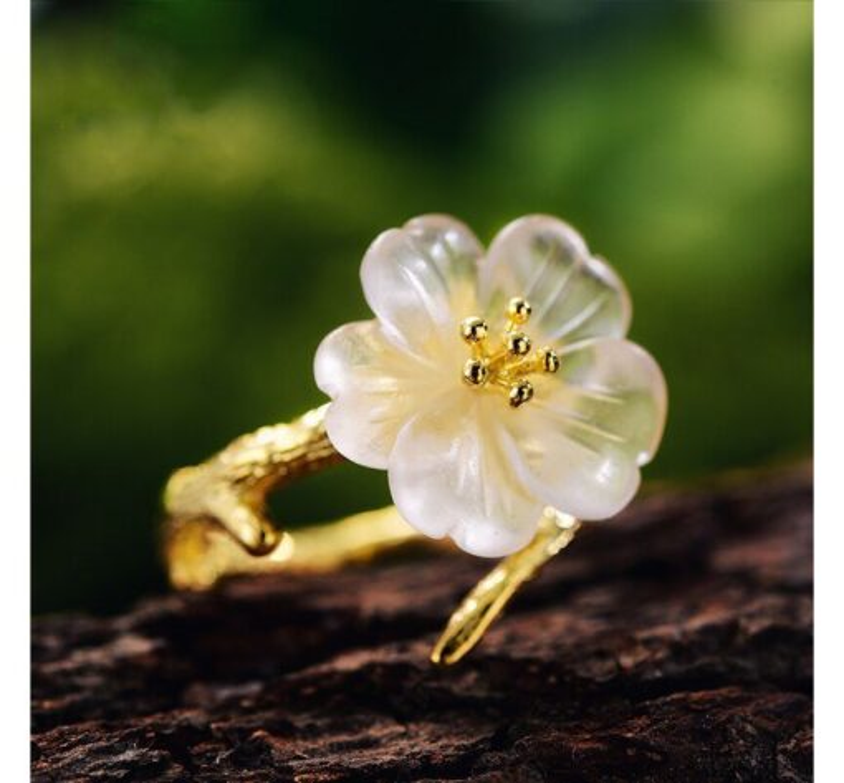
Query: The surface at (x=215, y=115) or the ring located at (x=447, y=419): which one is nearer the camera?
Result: The ring located at (x=447, y=419)
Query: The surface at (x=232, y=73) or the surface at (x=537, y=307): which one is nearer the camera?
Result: The surface at (x=537, y=307)
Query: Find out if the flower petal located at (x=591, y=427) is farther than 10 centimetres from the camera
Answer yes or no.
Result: No
